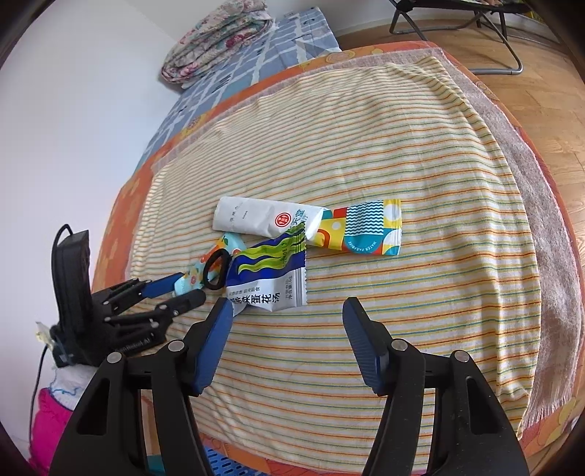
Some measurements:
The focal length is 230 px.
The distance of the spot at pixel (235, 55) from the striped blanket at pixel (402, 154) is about 46.9 inches.
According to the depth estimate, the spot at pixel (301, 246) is 6.5 inches from the camera.
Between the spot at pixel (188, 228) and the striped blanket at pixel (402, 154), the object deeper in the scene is the spot at pixel (188, 228).
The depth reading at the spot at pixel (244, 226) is 8.5 inches.
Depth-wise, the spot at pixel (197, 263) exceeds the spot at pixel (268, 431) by 4.0 inches.
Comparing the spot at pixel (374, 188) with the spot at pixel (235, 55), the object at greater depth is the spot at pixel (235, 55).
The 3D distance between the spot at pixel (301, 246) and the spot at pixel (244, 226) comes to 2.9 inches.
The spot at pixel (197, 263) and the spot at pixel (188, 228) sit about 2.6 inches from each other.
